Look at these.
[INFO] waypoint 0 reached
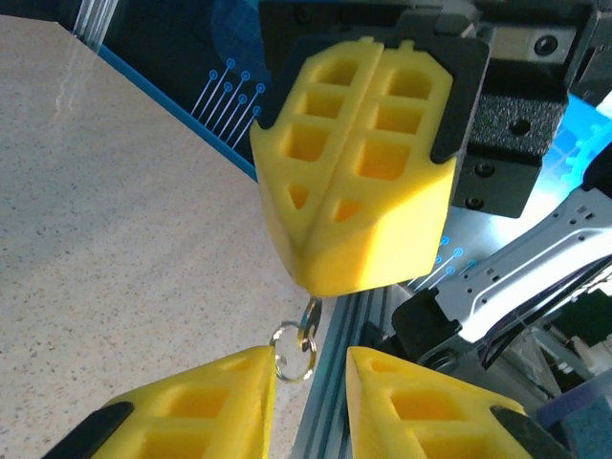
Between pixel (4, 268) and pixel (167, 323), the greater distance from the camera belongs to pixel (167, 323).
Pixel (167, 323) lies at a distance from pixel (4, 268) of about 146mm.
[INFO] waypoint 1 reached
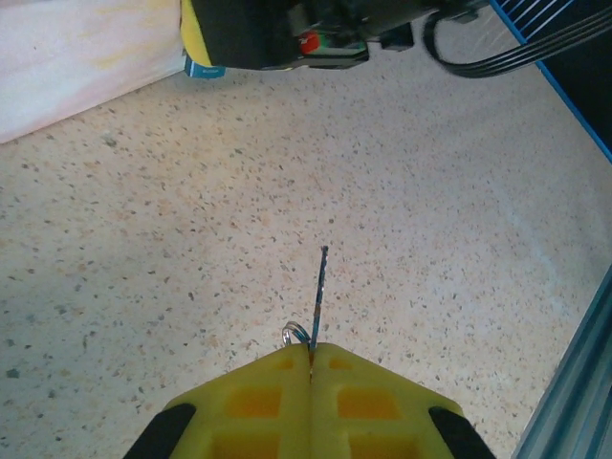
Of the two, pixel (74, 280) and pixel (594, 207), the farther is pixel (594, 207).
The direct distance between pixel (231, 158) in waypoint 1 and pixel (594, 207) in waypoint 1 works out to 471mm.
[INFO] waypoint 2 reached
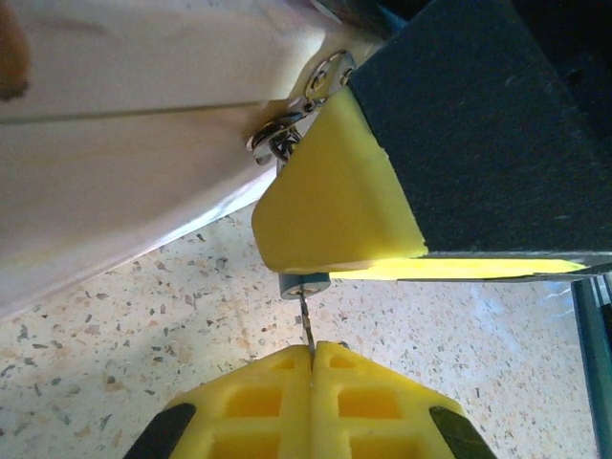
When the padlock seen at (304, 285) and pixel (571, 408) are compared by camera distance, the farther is pixel (571, 408).
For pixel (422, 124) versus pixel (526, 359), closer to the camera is pixel (422, 124).
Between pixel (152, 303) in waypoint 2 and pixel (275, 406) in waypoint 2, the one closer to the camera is pixel (275, 406) in waypoint 2.
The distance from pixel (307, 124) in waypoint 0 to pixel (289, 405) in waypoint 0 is 369mm.
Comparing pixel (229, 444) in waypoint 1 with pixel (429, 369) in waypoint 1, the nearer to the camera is pixel (229, 444) in waypoint 1.
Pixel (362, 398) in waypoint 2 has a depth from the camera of 72mm.
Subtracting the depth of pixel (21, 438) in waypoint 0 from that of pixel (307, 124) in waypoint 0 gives -155mm.
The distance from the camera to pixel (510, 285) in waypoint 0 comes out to 384mm.
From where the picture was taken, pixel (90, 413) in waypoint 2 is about 88mm away.
